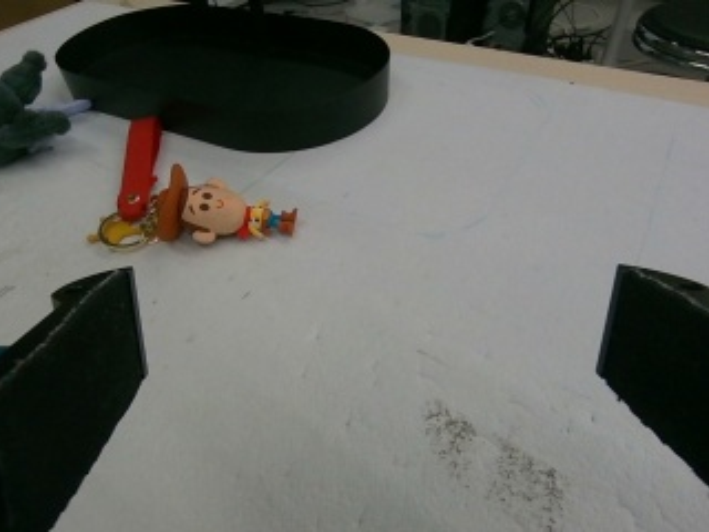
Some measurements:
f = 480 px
Input: Which lies at the greater depth: the black oval tray at pixel 293,118 or the cowboy figure keychain at pixel 216,209?
Output: The black oval tray
Input: Am I right that the red strap at pixel 142,156 is closer to the camera than pixel 94,91, or not?
Output: Yes
Input: Is pixel 65,362 farther from the camera than pixel 16,238?
Output: No
Input: From pixel 16,238, how far is the black oval tray at pixel 293,118? In inches, please.
Output: Approx. 6.9 inches
Input: what depth is pixel 7,493 at
In inches, please.
Output: Approx. 2.1 inches
Input: depth of pixel 672,373
In inches, please.
Output: Approx. 3.2 inches
Input: Let me know whether pixel 320,65 is farther from the camera than 9 inches.
Output: Yes
